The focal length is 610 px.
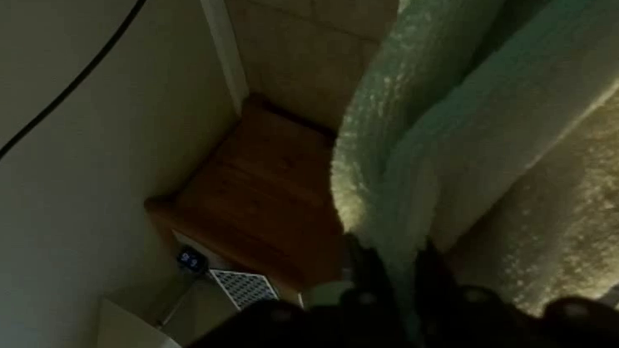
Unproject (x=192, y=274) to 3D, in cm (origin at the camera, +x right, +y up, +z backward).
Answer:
(-48.2, -41.5, -247.6)

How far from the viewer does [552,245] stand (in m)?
0.168

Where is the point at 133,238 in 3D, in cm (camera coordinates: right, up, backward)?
(-67.9, -25.1, -231.4)

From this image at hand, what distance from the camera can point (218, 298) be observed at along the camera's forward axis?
8.290 ft

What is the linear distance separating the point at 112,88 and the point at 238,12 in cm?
55.1

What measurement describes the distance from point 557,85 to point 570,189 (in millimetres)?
36

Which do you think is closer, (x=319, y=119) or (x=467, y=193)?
(x=467, y=193)

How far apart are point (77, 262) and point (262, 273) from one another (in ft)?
2.135

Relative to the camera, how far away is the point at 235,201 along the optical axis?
233.9cm

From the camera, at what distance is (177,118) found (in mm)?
2272

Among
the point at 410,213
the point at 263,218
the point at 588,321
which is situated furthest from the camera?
the point at 263,218

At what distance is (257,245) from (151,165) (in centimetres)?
49.5

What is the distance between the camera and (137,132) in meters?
2.116

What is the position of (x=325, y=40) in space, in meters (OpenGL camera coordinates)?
(0.051, 0.442, -2.039)

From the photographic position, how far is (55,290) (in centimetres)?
205.8

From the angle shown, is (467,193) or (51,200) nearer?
(467,193)

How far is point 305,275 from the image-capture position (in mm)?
2112

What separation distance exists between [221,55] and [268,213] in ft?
2.099

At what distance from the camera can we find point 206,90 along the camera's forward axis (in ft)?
7.752

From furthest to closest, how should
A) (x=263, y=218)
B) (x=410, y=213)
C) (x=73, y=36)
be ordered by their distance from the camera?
(x=263, y=218) → (x=73, y=36) → (x=410, y=213)

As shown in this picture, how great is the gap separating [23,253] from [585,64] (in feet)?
6.605

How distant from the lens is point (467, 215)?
153 mm

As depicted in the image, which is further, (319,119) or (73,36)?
(319,119)
